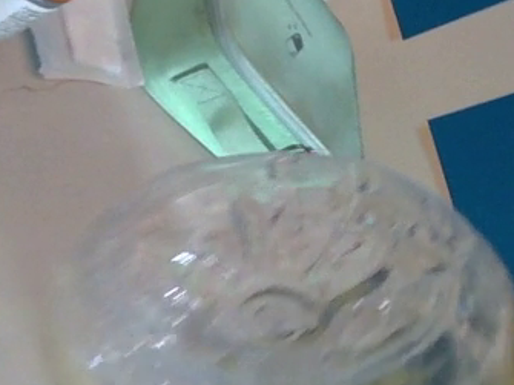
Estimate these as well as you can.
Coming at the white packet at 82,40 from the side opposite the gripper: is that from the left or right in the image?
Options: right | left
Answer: left
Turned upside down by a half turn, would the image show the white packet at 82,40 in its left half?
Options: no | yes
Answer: no
